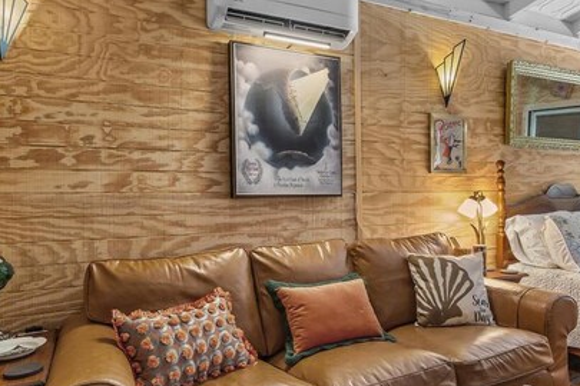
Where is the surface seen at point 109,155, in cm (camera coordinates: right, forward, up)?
(-91, 228, 19)

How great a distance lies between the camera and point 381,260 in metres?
2.43

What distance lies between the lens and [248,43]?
8.50ft

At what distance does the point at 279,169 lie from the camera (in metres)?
2.63

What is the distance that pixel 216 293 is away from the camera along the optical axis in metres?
1.94

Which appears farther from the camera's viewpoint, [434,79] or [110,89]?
[434,79]

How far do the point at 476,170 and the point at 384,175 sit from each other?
0.90 m

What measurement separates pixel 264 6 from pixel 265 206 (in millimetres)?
1094

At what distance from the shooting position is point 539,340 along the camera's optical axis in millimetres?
2065

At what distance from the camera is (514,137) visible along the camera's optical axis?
3.55 m

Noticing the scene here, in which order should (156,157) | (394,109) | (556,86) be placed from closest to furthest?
(156,157) < (394,109) < (556,86)

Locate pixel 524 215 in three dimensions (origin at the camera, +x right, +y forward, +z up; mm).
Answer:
(1843, 3492, -175)

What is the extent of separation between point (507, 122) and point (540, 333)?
75.1 inches

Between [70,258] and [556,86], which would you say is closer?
[70,258]

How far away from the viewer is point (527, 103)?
11.9ft

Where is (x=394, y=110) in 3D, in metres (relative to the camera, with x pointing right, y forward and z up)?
(0.72, 3.07, 0.56)

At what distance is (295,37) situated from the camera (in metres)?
2.59

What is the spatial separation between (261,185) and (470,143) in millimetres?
1790

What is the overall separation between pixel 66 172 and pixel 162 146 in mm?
476

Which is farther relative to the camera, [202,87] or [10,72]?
[202,87]

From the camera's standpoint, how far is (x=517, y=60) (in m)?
3.54

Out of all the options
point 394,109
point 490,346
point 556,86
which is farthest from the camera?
point 556,86

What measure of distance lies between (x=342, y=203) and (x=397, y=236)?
19.5 inches
